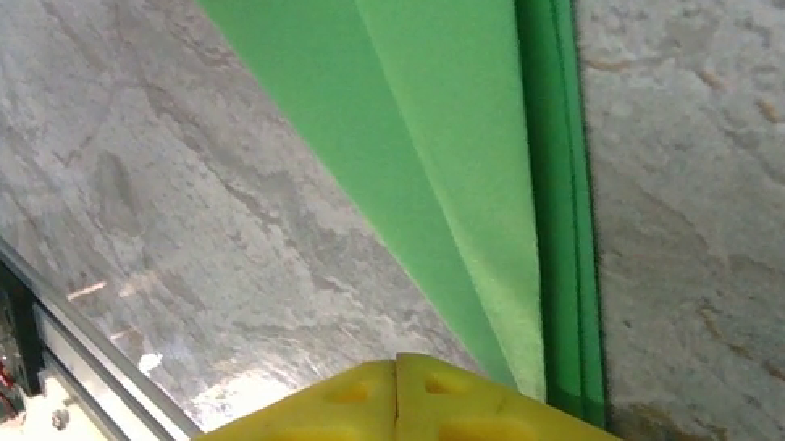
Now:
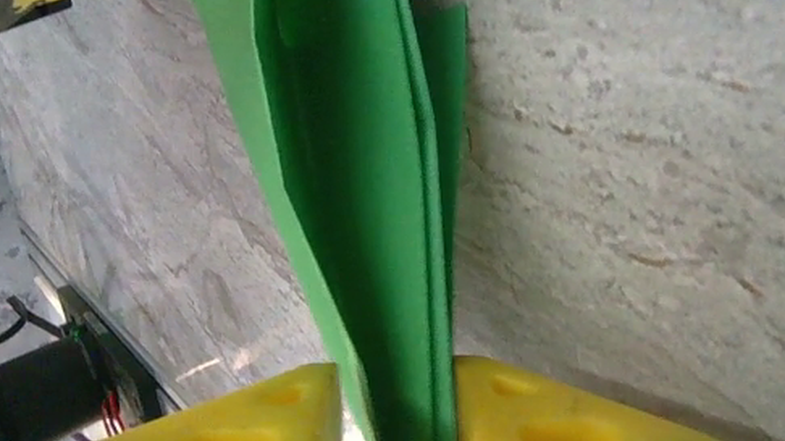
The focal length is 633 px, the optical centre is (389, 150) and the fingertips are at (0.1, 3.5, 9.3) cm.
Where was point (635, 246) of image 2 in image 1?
[593, 51]
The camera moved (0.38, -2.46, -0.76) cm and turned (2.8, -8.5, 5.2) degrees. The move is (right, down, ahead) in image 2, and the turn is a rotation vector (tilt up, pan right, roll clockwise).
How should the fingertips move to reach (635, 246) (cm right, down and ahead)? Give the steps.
Match in image 1: (593, 51)
Lens distortion: small
Corrected for the turn = (593, 51) rotated by (-2.8, 8.5, -5.2) degrees = (691, 54)
Shift in y = 54 - 246 = -192 px
Pixels from centre = 54 - 150 = -96 px
Depth = (focal length × move down - pixels from centre × move ahead) / shift = (633 × (-2.46) - (-96) × (-0.76)) / (-192) = (-1557.18 - 72.96) / (-192) = -1630.14 / (-192) = 8.5 cm
Right of the camera = (x - centre x) × depth / focal length = (635 - 389) × 8.5 / 633 = 3.3 cm
Down from the camera = (y - centre y) × depth / focal length = (246 - 150) × 8.5 / 633 = 1.3 cm
From the fingertips = (right, down, depth) - fingertips = (3.3, 1.3, 8.5) - (0.1, 3.5, 9.3) = (3.2, -2.2, -0.8) cm
Between the fingers? no
